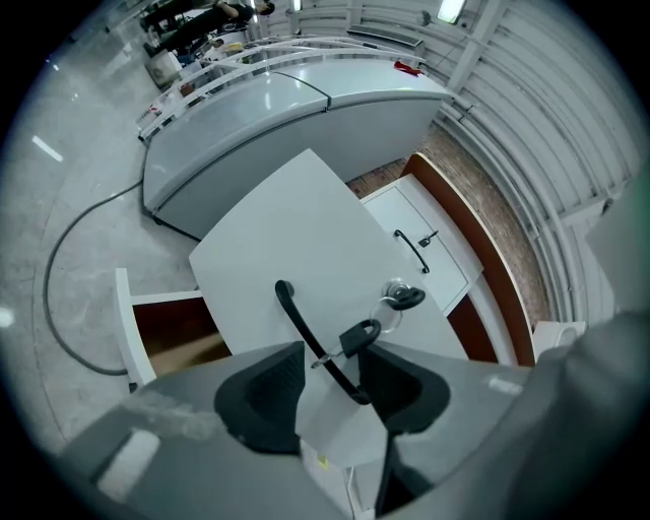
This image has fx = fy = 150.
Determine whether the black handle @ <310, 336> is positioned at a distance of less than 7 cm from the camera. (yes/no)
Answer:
no
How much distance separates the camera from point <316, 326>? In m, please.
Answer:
0.118 m
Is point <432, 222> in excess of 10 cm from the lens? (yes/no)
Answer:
yes
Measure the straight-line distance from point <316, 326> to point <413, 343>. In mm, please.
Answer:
83 mm
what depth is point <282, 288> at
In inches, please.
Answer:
4.6 in
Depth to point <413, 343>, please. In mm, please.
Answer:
110 mm
